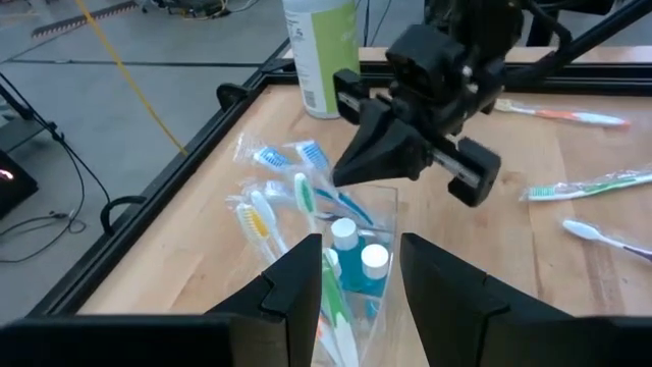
- Quick one: fingertip distance to the toothbrush at 576,227?
Options: 22.0 cm | 35.8 cm | 58.0 cm | 94.1 cm
- 35.8 cm
